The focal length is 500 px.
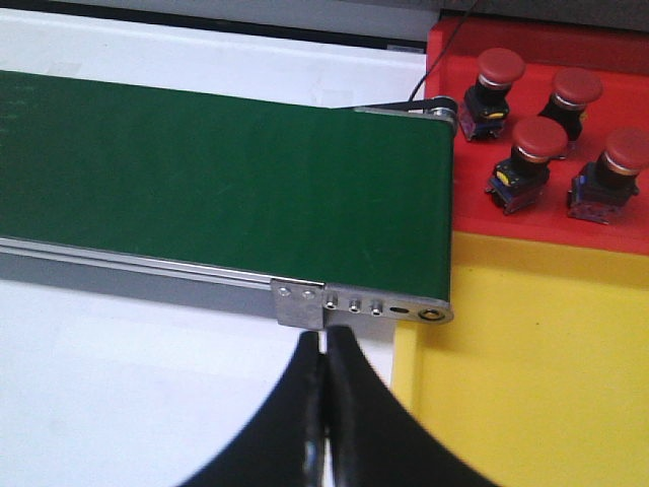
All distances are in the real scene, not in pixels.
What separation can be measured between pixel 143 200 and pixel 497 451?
0.282 meters

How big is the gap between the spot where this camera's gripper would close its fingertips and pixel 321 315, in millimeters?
224

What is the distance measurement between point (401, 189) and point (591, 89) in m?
0.175

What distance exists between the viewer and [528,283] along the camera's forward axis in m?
0.379

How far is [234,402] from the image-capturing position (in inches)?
13.29

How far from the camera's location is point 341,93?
49.6 centimetres

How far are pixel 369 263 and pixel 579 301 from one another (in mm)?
173

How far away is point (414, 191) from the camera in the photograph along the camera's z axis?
1.125 ft

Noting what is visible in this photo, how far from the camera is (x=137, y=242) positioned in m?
0.320

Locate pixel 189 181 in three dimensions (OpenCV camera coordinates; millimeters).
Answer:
(-92, -35, 347)

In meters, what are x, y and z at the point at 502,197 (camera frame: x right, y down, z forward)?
(0.144, -0.027, 0.399)

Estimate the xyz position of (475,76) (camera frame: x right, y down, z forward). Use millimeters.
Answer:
(155, -156, 506)

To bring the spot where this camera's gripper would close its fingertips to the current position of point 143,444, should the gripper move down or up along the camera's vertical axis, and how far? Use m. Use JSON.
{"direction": "down", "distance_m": 0.105}

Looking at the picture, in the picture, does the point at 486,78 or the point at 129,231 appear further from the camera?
the point at 486,78

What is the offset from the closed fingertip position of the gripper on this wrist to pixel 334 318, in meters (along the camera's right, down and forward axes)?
(0.006, 0.032, 0.252)

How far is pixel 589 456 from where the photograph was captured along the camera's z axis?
31.6 centimetres

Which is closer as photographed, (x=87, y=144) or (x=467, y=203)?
(x=87, y=144)

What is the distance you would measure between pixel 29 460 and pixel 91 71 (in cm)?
36.8

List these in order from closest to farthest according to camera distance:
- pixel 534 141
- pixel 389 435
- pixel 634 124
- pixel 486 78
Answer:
pixel 389 435 → pixel 534 141 → pixel 486 78 → pixel 634 124

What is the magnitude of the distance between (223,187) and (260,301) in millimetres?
91

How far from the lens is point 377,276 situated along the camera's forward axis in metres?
0.307

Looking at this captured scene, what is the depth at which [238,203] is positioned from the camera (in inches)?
13.27

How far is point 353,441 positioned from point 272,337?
29.8 cm

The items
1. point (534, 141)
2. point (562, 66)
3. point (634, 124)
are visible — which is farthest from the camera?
point (562, 66)

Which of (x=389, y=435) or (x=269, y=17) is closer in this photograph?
(x=389, y=435)

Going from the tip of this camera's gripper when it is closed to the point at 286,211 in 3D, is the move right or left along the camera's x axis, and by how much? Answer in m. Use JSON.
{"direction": "left", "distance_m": 0.026}

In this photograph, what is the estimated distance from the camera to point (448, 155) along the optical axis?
360mm
